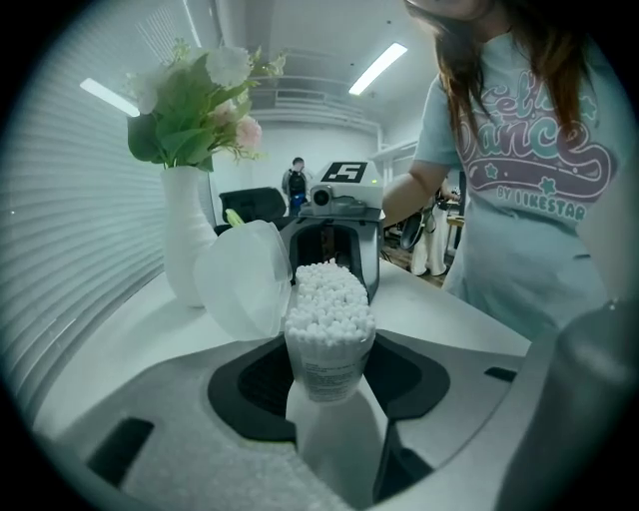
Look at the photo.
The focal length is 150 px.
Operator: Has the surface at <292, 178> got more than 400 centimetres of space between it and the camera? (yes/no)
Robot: no
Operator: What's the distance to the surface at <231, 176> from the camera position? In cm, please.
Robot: ~121.6 centimetres
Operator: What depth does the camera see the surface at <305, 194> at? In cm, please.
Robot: ~221.5 centimetres
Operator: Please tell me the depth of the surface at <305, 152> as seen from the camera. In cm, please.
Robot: ~267.1 centimetres
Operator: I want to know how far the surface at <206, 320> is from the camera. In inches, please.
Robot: ~6.9 inches
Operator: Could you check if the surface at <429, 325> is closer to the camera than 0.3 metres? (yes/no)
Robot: yes
